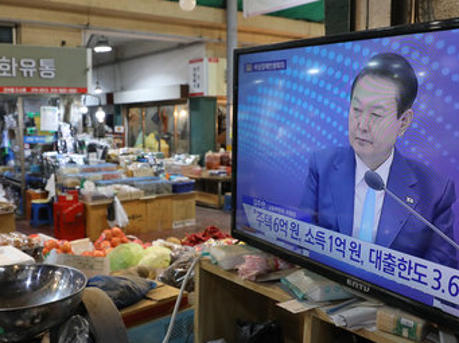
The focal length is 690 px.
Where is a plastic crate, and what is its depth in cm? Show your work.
Location: (158, 334)
Edge pixels: (129, 339), (193, 331)
Apparent size = √((193 − 129)² + (339 − 331)²) = 64 px
Real size ≈ 20.0 cm
Distance from the camera = focal length × real size / apparent size = 690 × 20.0 / 64 = 215.6 cm
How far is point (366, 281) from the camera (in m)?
1.324
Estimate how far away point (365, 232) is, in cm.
132.4
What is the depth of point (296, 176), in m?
1.472
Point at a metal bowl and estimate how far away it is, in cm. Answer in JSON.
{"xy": [15, 300], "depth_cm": 170.7}
